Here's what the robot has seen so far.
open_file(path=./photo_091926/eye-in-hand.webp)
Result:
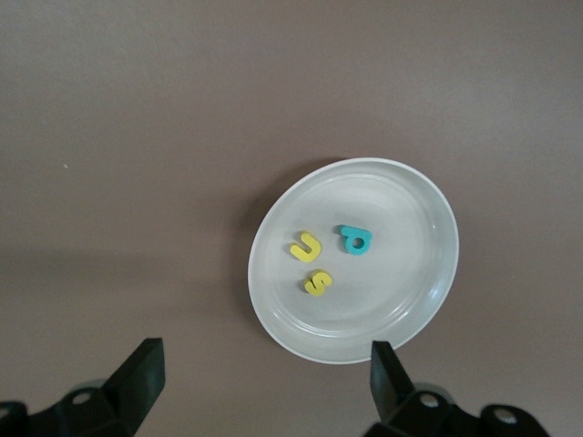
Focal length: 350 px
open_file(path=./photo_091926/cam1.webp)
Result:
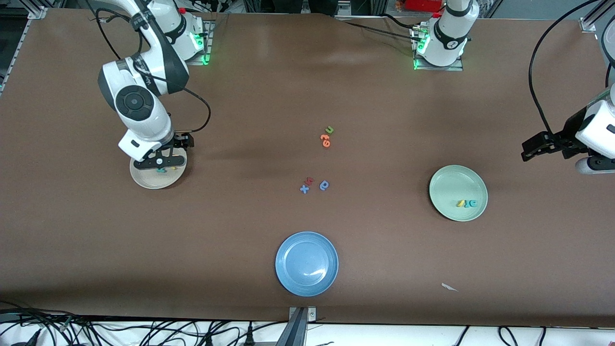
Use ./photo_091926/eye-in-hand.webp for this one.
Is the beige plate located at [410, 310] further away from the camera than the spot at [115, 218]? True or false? True
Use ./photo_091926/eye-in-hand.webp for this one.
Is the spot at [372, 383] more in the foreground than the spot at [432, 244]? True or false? True
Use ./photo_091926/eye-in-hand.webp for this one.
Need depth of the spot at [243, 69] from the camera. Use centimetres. About 27.2 centimeters.
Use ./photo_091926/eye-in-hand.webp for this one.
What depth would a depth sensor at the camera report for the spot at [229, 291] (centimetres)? The depth is 31.9 centimeters.
